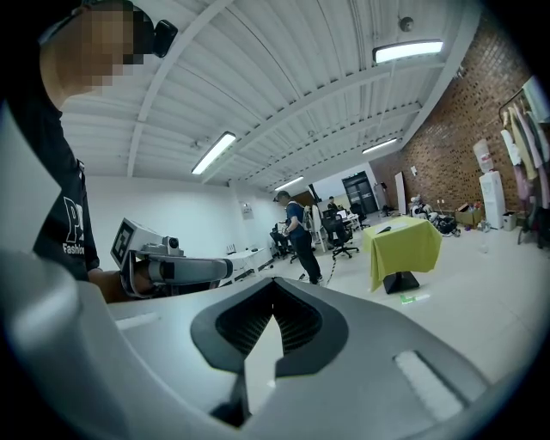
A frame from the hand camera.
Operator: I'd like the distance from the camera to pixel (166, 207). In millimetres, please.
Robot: 2277 mm
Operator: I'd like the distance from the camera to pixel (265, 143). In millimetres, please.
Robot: 2658 mm
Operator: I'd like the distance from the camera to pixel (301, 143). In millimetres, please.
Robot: 2998 mm
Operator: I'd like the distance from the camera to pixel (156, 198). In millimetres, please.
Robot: 2151 mm
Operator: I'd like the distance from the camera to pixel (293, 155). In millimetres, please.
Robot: 3370 mm
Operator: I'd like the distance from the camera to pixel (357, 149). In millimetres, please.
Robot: 3813 mm
